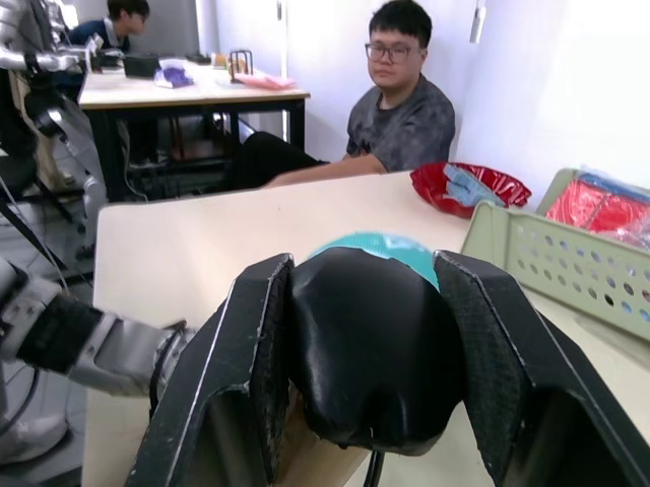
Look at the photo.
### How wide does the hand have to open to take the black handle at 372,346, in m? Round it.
0.03

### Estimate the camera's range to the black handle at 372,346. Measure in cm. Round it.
7

